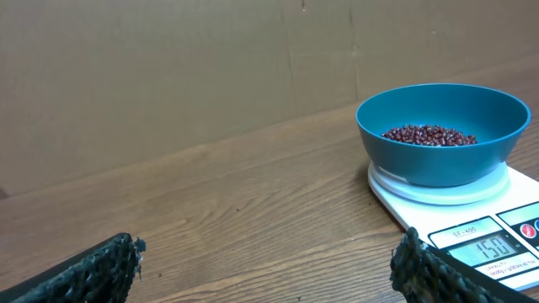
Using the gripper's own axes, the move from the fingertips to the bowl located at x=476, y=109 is 25.5 cm right, 2.8 cm down and 25.4 cm forward.
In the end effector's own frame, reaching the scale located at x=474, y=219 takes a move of 20.1 cm right, 10.4 cm down and 14.0 cm forward.
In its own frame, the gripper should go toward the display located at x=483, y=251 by 19.0 cm right and 11.3 cm down.
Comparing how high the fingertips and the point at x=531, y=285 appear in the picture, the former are higher.
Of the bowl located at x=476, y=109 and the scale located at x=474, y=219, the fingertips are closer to the scale.
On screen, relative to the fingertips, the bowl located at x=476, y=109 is higher.
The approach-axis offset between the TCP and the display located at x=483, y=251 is 10.7 cm.
